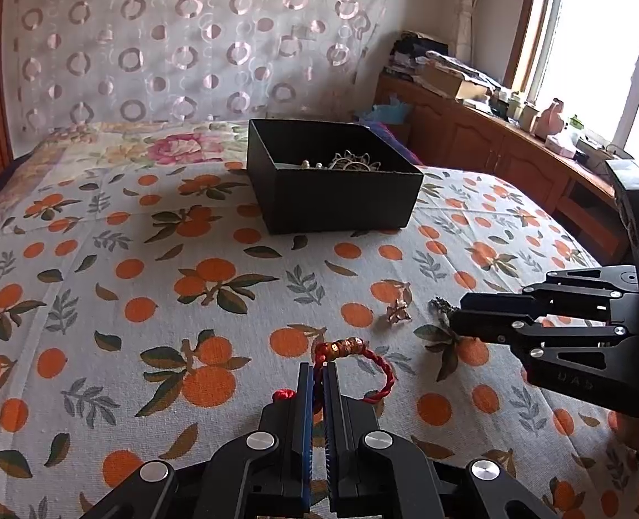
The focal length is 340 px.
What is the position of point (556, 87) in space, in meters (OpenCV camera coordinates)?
(1.377, -1.045, 1.460)

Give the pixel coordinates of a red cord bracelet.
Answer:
(377,363)

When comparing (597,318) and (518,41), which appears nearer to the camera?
(597,318)

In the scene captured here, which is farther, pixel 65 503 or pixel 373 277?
pixel 373 277

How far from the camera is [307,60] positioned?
1898 millimetres

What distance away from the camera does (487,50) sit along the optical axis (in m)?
1.70

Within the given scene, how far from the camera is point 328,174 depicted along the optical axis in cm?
24.5

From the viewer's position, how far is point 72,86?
1414 millimetres

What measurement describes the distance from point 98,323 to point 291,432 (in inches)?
6.20

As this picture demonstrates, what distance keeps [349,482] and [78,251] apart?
25.2cm

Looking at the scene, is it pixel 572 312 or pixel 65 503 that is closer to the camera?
pixel 65 503

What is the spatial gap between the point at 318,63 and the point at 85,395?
2.23m

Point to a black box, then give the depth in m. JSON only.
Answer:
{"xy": [333, 185], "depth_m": 0.252}

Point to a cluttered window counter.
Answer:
(513, 133)

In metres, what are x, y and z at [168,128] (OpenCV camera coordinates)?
(-0.592, -0.529, 1.188)

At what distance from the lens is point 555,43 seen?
1.35 metres

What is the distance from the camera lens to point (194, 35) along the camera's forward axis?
1.56 metres

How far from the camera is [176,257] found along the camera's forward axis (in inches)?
9.03

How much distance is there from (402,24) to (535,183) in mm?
1493

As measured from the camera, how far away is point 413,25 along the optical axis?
192.3cm

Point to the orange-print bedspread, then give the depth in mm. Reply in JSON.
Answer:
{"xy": [124, 299], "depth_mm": 191}
